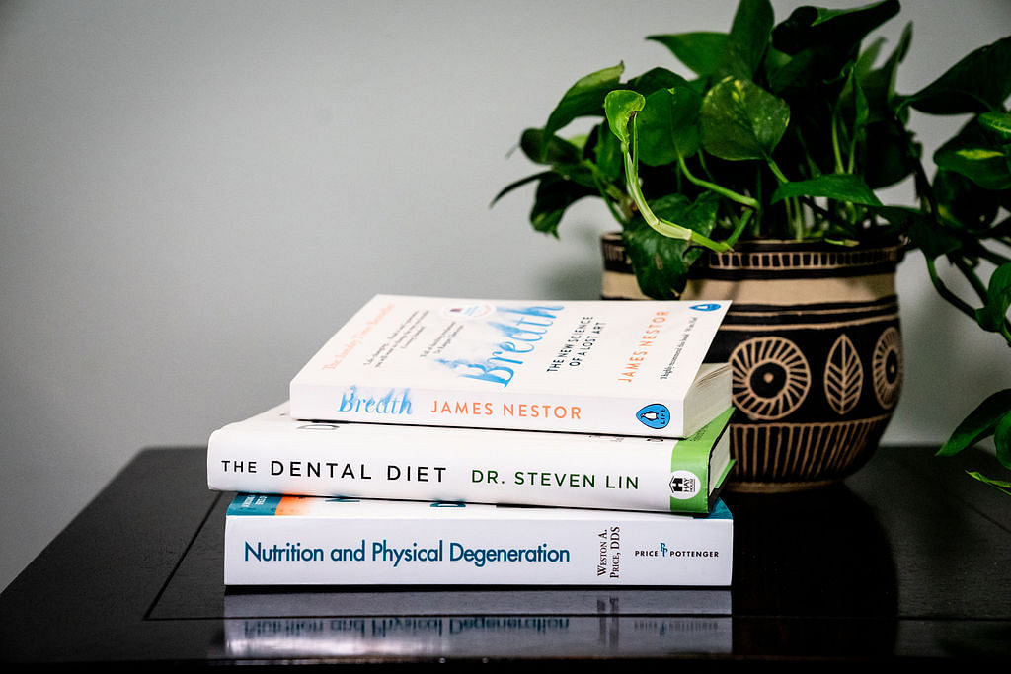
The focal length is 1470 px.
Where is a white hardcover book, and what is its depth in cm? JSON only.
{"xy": [470, 465], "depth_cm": 68.3}
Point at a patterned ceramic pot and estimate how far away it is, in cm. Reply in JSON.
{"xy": [798, 352], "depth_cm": 79.4}
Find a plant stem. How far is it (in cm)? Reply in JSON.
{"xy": [645, 206], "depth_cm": 72.5}
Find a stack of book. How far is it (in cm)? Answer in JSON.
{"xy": [491, 449], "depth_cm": 68.3}
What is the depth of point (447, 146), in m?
1.04
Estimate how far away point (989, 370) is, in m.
1.07
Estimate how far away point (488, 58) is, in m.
1.03
